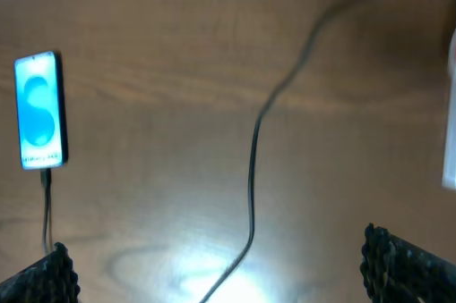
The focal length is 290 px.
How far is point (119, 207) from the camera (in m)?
0.380
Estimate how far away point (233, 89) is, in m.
0.344
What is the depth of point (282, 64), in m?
0.330
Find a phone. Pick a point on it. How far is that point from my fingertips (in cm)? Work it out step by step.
Where the fingertips would meet: at (208, 265), depth ≈ 9.5 cm
Phone: at (41, 116), depth ≈ 40.2 cm
Ahead = object depth − fingertip depth = 40.2 − 9.5 = 30.7 cm
Right of the fingertips ≈ -23.2 cm
Down from the fingertips ≈ -9.4 cm
Straight-line distance = √(ahead² + right² + down²) = √(30.7² + (-23.2)² + (-9.4)²) = 39.6 cm
